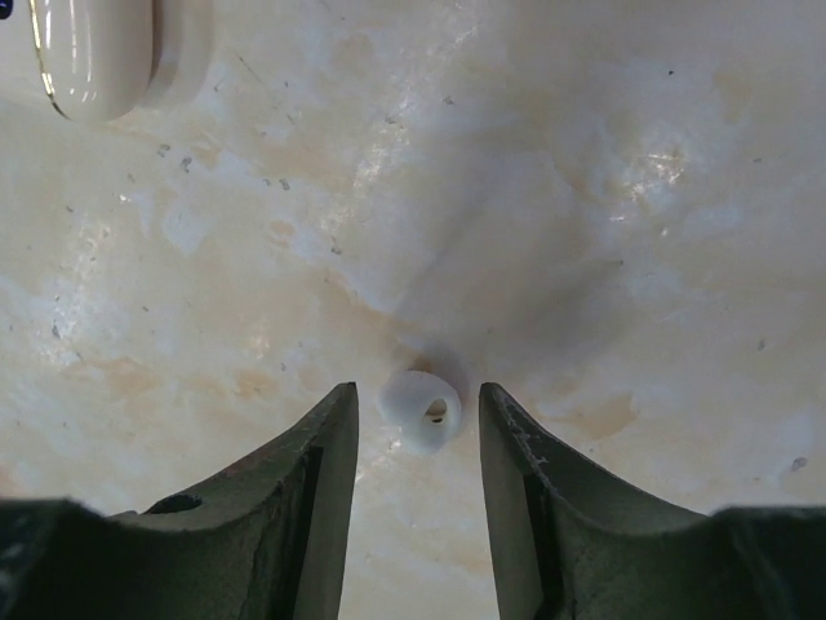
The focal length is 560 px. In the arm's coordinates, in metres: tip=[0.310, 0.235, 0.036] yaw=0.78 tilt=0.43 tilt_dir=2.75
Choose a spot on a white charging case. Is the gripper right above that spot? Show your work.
White charging case: at (58, 52)
Going straight down, the gripper lands at: (431, 353)
Error right in the picture ≈ -0.078 m
Error up in the picture ≈ 0.082 m
Picture right, in the arm's axes = (cos(yaw), sin(yaw)) = (cos(0.78), sin(0.78)) = (0.711, 0.703)
Picture up, in the arm's axes = (-sin(yaw), cos(yaw)) = (-0.703, 0.711)
Move = error right · picture right + error up · picture up = -0.078 · (0.711, 0.703) + 0.082 · (-0.703, 0.711) = (-0.113, 0.003) m
Target = tip + move = (0.310, 0.235) + (-0.113, 0.003) = (0.197, 0.238) m
Length of the move = √((-0.113)² + 0.003²) = 0.113 m
Lined up (within 0.02 m)? 0.113 ≥ 0.02, so no
